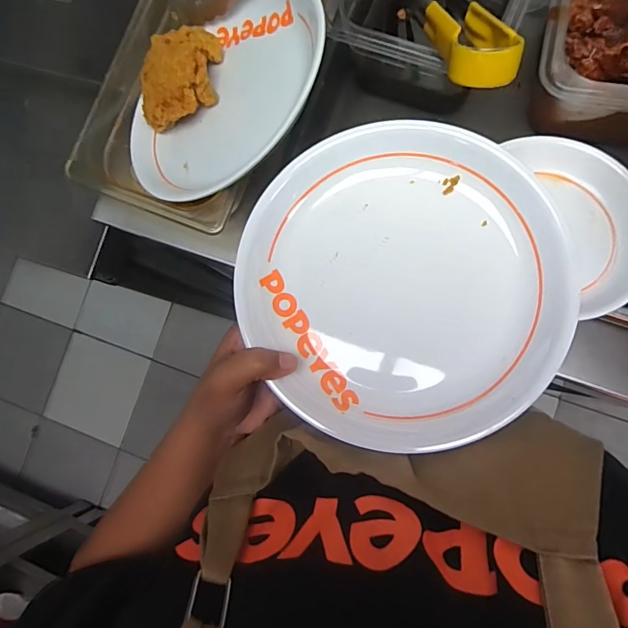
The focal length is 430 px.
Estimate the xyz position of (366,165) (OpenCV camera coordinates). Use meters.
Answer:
(0.040, -0.111, 0.324)

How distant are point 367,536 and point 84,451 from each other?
4.543 feet

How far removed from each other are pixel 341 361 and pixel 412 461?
83mm

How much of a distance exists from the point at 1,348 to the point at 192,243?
127.2cm

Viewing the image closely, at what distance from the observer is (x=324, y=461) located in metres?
0.26

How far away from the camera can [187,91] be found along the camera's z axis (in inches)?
15.69

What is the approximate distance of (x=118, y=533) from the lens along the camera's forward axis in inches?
12.85

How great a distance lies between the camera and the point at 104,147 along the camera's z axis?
0.44 meters

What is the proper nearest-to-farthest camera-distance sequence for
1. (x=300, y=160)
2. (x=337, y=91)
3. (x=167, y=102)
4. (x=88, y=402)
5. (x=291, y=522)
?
(x=291, y=522) → (x=300, y=160) → (x=167, y=102) → (x=337, y=91) → (x=88, y=402)

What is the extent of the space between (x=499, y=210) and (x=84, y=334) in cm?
141.9

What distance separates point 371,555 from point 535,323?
0.594 feet

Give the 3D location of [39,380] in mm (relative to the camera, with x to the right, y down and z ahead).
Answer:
(-897, 218, 1407)

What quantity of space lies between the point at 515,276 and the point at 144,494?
12.50 inches

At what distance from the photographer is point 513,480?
0.820 feet

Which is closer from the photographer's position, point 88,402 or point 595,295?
point 595,295

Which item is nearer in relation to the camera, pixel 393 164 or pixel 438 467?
pixel 438 467

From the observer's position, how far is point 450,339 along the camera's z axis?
30.9 cm

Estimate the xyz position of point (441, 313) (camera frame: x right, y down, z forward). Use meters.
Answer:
(0.094, 0.000, 0.316)

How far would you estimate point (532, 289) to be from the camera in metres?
0.29

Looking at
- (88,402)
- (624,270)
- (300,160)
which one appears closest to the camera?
(300,160)

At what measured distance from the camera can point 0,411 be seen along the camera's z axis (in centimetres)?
141.4

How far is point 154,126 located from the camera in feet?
1.42

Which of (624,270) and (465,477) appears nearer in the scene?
(465,477)
